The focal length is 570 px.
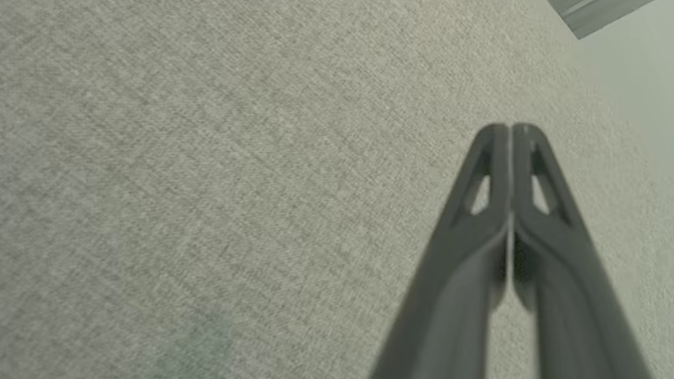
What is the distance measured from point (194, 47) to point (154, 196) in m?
0.051

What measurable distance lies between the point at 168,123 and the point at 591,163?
0.826 ft

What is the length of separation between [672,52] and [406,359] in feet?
2.523

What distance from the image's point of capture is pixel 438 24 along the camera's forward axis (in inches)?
10.81

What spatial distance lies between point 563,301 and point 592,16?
2.405 feet

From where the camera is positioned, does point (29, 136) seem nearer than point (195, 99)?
Yes

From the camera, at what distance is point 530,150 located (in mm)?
93

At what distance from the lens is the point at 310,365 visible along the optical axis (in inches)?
7.32

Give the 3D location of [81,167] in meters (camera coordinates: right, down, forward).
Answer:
(-0.064, -0.007, 0.166)

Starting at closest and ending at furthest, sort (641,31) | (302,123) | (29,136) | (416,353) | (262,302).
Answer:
(416,353) < (29,136) < (262,302) < (302,123) < (641,31)

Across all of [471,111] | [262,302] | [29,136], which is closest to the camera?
[29,136]

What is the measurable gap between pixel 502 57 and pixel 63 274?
0.233m

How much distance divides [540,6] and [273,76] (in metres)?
0.252

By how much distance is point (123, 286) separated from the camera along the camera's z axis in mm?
165

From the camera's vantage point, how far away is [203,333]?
6.77 inches

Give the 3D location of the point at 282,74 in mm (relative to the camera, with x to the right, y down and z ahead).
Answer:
(-19, -41, 209)

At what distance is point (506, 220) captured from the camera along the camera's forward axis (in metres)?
0.080

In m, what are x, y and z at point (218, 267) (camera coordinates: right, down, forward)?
(-0.032, 0.022, 0.179)

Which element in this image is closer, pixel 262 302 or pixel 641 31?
pixel 262 302

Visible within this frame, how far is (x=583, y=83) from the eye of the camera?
1.226 feet

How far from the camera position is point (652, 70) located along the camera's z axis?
697 millimetres

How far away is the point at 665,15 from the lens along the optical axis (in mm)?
636

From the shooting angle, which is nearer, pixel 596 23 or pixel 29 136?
pixel 29 136
